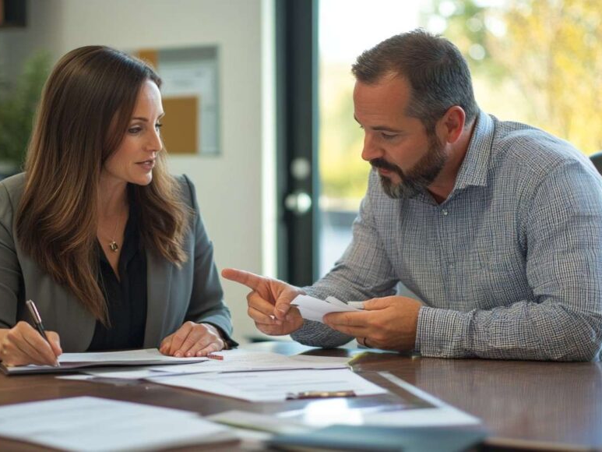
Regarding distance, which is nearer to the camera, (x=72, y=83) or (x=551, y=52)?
(x=72, y=83)

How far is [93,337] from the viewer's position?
77.5 inches

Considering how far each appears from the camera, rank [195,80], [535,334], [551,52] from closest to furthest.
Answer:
[535,334]
[551,52]
[195,80]

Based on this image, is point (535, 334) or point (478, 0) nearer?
point (535, 334)

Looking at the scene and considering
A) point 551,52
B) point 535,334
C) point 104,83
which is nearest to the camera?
point 535,334

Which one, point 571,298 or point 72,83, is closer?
point 571,298

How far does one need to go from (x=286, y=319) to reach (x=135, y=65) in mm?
644

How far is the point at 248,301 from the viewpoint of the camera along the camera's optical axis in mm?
1886

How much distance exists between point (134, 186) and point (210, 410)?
0.99 meters

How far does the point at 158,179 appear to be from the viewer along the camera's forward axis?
2134 mm

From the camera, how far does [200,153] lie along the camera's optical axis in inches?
159

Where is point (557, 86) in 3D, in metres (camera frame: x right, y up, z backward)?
(0.90, 0.49, -3.42)

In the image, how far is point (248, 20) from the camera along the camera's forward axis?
388cm

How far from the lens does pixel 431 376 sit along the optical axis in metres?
1.51

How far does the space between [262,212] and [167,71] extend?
768 mm

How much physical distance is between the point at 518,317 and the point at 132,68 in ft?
3.11

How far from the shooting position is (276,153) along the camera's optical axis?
3.95 metres

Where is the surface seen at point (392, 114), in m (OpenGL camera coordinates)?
(0.18, 0.22, -1.91)

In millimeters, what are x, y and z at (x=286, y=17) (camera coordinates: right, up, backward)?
(-61, 854, -3941)

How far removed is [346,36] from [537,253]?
2.27 meters

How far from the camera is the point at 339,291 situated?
79.8 inches

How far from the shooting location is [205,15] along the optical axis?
3980 millimetres

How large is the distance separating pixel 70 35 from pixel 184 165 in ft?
2.91
